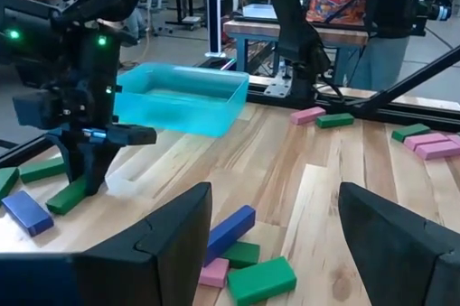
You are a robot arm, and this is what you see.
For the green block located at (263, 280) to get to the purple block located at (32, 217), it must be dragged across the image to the left.
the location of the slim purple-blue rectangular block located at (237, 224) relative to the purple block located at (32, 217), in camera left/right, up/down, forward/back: 0.234 metres right, 0.000 metres down and 0.026 metres back
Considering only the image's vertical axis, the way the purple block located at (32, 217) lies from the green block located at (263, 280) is up.
